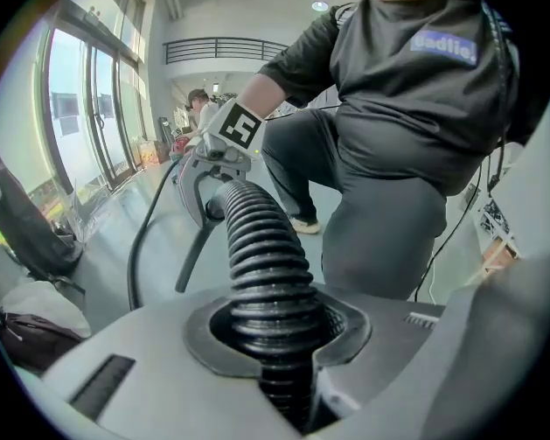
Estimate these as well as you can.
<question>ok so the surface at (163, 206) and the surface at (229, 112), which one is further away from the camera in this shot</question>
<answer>the surface at (163, 206)</answer>
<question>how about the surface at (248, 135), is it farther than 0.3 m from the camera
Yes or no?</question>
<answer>no</answer>
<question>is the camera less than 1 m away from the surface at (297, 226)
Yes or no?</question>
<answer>yes</answer>
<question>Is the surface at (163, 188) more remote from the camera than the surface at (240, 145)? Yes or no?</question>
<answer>yes</answer>
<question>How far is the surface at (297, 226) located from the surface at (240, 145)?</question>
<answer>0.58 m</answer>
